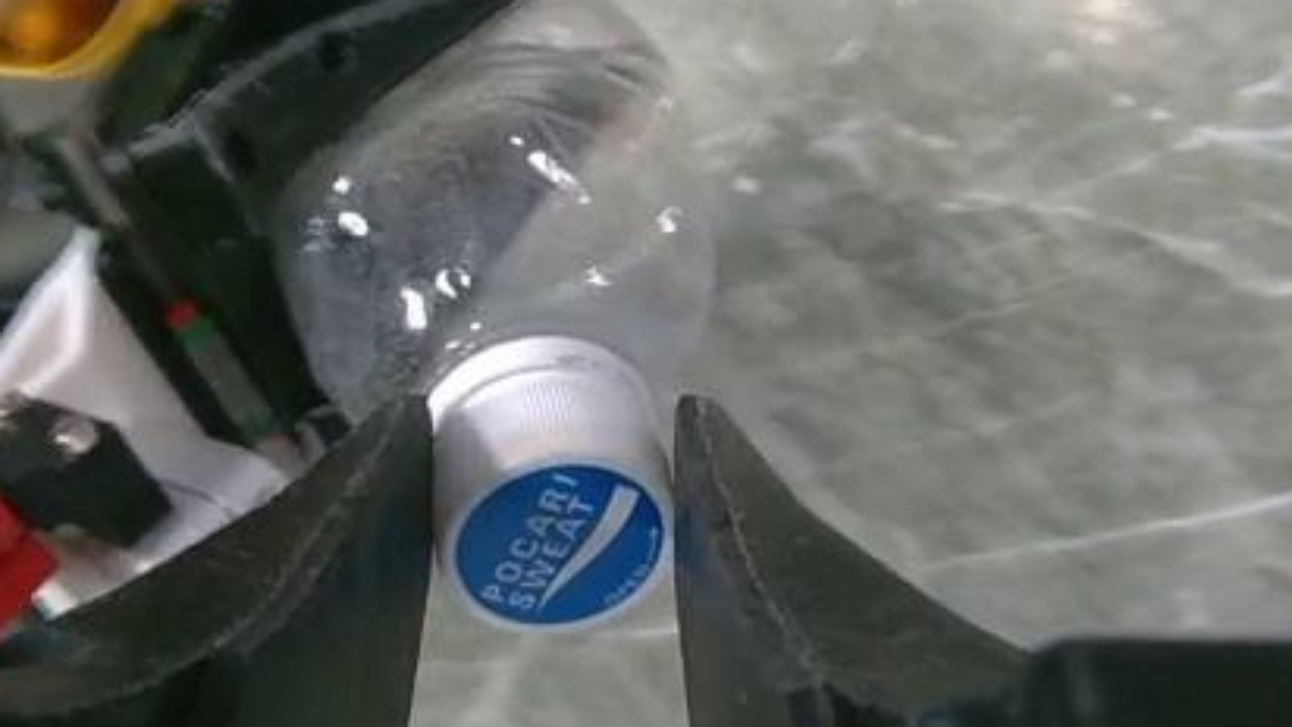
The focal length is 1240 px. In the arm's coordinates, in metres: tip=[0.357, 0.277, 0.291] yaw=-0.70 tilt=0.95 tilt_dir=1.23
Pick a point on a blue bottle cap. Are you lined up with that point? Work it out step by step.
Blue bottle cap: at (556, 540)
Spot straight below the gripper: (550, 427)
Offset right in the picture ~ 0.003 m
Offset up in the picture ~ -0.012 m
Picture right, in the arm's axes = (cos(yaw), sin(yaw)) = (cos(-0.70), sin(-0.70)) = (0.765, -0.644)
Picture up, in the arm's axes = (-sin(yaw), cos(yaw)) = (0.644, 0.765)
Move = offset right * picture right + offset up * picture up = 0.003 * (0.765, -0.644) + (-0.012) * (0.644, 0.765) = (-0.005, -0.011) m
New position = tip + move = (0.357, 0.277) + (-0.005, -0.011) = (0.352, 0.266) m
Distance to move = sqrt((-0.005)**2 + (-0.011)**2) = 0.012 m
Lined up (within 0.02 m)? 0.012 < 0.02, so yes
